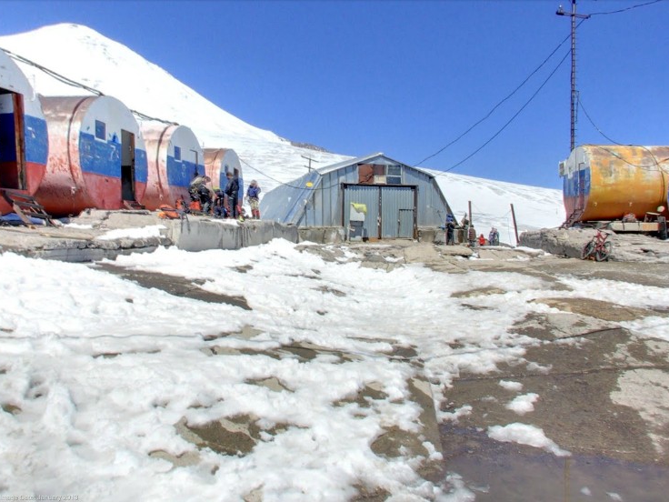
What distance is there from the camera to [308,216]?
2090 cm

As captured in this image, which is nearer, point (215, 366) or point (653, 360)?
point (215, 366)

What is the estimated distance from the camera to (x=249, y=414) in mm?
2544

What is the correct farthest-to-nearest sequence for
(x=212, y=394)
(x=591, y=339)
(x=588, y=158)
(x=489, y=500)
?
1. (x=588, y=158)
2. (x=591, y=339)
3. (x=212, y=394)
4. (x=489, y=500)

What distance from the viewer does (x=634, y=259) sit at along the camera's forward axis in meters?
11.5

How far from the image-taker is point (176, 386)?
2.62 m

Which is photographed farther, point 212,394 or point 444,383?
point 444,383

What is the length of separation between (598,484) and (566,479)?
0.15 m

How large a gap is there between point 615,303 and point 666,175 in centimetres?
1351

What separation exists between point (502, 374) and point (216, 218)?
9079 mm

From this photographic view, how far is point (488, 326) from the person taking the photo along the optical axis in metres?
4.98

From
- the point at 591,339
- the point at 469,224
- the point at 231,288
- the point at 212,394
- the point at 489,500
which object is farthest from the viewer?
the point at 469,224

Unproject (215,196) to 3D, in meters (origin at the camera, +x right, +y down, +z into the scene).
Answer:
(-3.51, -1.63, 13.93)

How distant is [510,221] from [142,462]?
2912 centimetres

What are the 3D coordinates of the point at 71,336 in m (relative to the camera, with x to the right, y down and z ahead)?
(-1.71, 0.56, 3.13)

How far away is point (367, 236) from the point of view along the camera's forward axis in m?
21.0

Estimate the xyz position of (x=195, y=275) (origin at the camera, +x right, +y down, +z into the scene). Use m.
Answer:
(-1.82, 0.32, 6.19)

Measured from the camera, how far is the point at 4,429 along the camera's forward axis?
2.05 metres

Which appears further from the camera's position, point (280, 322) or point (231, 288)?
point (231, 288)

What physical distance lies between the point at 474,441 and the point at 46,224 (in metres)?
8.12

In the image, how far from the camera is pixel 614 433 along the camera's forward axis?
2.62 meters

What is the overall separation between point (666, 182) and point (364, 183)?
40.0ft

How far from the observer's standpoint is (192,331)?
12.1ft
